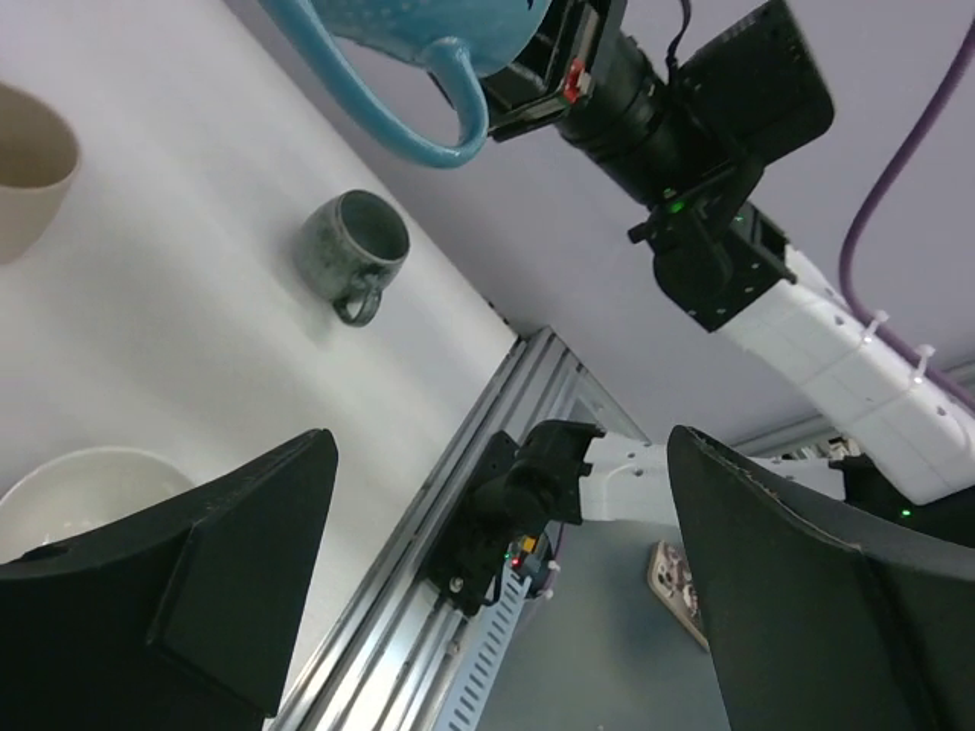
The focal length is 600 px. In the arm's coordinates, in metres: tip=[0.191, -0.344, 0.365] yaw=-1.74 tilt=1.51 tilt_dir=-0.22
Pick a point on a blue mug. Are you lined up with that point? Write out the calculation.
Blue mug: at (459, 38)
Where the gripper would land if lowered straight down: (133, 642)
Gap right in the image ≈ -0.035 m (measured parallel to the ground, though from here the point appears right of the landing spot)
Gap up in the image ≈ 0.129 m
Image right, in the arm's axes = (cos(yaw), sin(yaw)) = (cos(-1.74), sin(-1.74)) = (-0.168, -0.986)
Image up, in the arm's axes = (-sin(yaw), cos(yaw)) = (0.986, -0.168)
Move = gap right × image right + gap up × image up = -0.035 × (-0.168, -0.986) + 0.129 × (0.986, -0.168) = (0.133, 0.013) m
Target = tip + move = (0.191, -0.344) + (0.133, 0.013) = (0.324, -0.331) m
Distance to move = √(0.133² + 0.013²) = 0.134 m
Lined up (within 0.02 m)? 0.134 ≥ 0.02, so no
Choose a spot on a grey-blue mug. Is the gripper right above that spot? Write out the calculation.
Grey-blue mug: at (354, 242)
Where the gripper would land if lowered straight down: (133, 642)
Gap right in the image ≈ 0.049 m
Gap up in the image ≈ 0.317 m
Image right, in the arm's axes = (cos(yaw), sin(yaw)) = (cos(-1.74), sin(-1.74)) = (-0.168, -0.986)
Image up, in the arm's axes = (-sin(yaw), cos(yaw)) = (0.986, -0.168)
Move = gap right × image right + gap up × image up = 0.049 × (-0.168, -0.986) + 0.317 × (0.986, -0.168) = (0.304, -0.102) m
Target = tip + move = (0.191, -0.344) + (0.304, -0.102) = (0.495, -0.446) m
Distance to move = √(0.304² + (-0.102)²) = 0.321 m
Lined up (within 0.02 m)? 0.321 ≥ 0.02, so no
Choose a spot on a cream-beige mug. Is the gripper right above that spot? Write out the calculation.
Cream-beige mug: at (38, 143)
Where the gripper would land if lowered straight down: (133, 642)
Gap right in the image ≈ -0.167 m
Gap up in the image ≈ 0.259 m
Image right, in the arm's axes = (cos(yaw), sin(yaw)) = (cos(-1.74), sin(-1.74)) = (-0.168, -0.986)
Image up, in the arm's axes = (-sin(yaw), cos(yaw)) = (0.986, -0.168)
Move = gap right × image right + gap up × image up = -0.167 × (-0.168, -0.986) + 0.259 × (0.986, -0.168) = (0.283, 0.121) m
Target = tip + move = (0.191, -0.344) + (0.283, 0.121) = (0.474, -0.223) m
Distance to move = √(0.283² + 0.121²) = 0.308 m
Lined up (within 0.02 m)? 0.308 ≥ 0.02, so no
